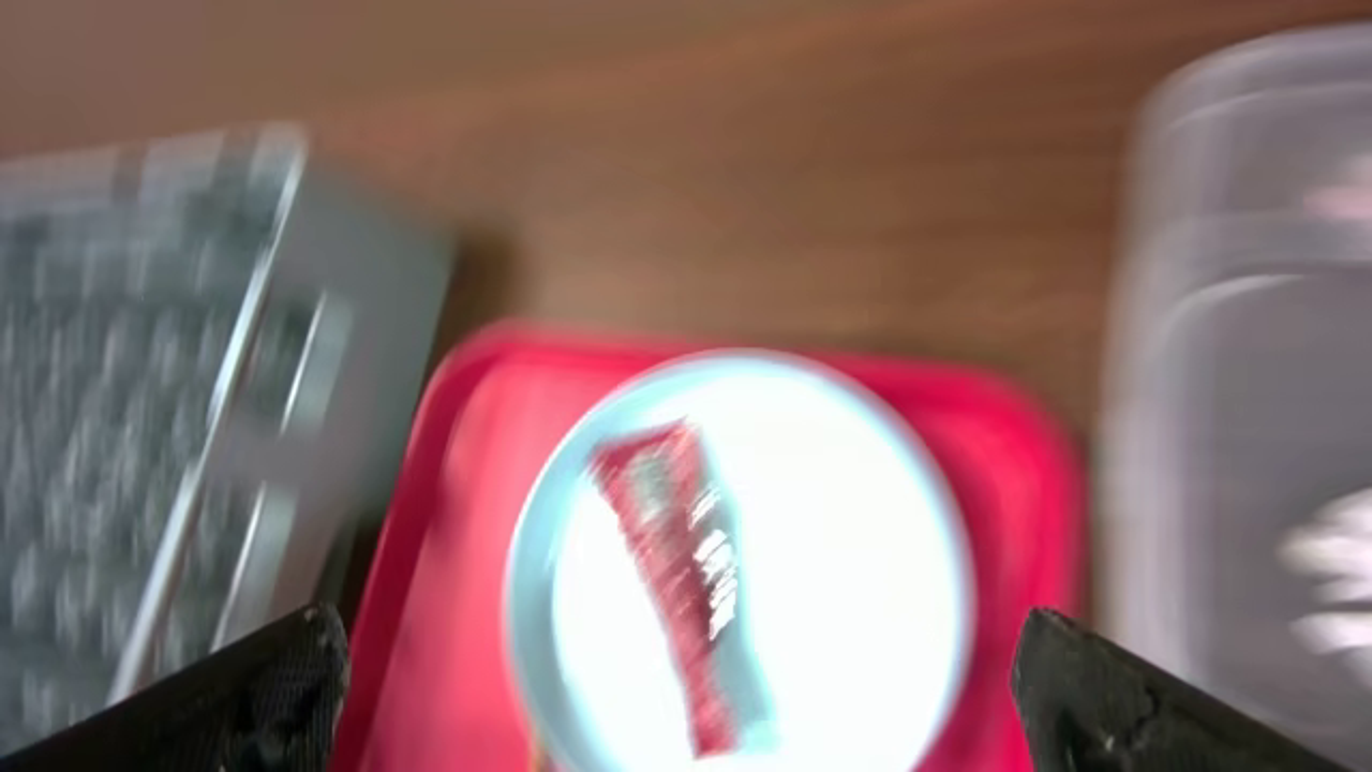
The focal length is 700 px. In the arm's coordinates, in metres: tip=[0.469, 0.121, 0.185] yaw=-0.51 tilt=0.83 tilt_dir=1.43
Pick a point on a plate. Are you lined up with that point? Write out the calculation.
Plate: at (854, 558)
Spot straight below the gripper: (860, 633)
Gap right in the picture ~ 0.000 m
Gap up in the picture ~ 0.027 m
Picture right, in the arm's axes = (cos(yaw), sin(yaw)) = (cos(-0.51), sin(-0.51)) = (0.873, -0.488)
Picture up, in the arm's axes = (-sin(yaw), cos(yaw)) = (0.488, 0.873)
Move = gap right * picture right + gap up * picture up = 0.000 * (0.873, -0.488) + 0.027 * (0.488, 0.873) = (0.013, 0.024) m
Goal = tip + move = (0.469, 0.121) + (0.013, 0.024) = (0.482, 0.145) m
Length of the move = sqrt(0.013**2 + 0.024**2) = 0.027 m
Lined up (within 0.02 m)? 0.027 >= 0.02, so no
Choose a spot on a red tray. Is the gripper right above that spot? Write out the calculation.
Red tray: at (431, 710)
Spot straight below the gripper: (860, 633)
Gap right in the picture ~ -0.202 m
Gap up in the picture ~ -0.037 m
Picture right, in the arm's axes = (cos(yaw), sin(yaw)) = (cos(-0.51), sin(-0.51)) = (0.873, -0.488)
Picture up, in the arm's axes = (-sin(yaw), cos(yaw)) = (0.488, 0.873)
Move = gap right * picture right + gap up * picture up = -0.202 * (0.873, -0.488) + (-0.037) * (0.488, 0.873) = (-0.194, 0.066) m
Goal = tip + move = (0.469, 0.121) + (-0.194, 0.066) = (0.275, 0.187) m
Length of the move = sqrt((-0.194)**2 + 0.066**2) = 0.205 m
Lined up (within 0.02 m)? 0.205 >= 0.02, so no
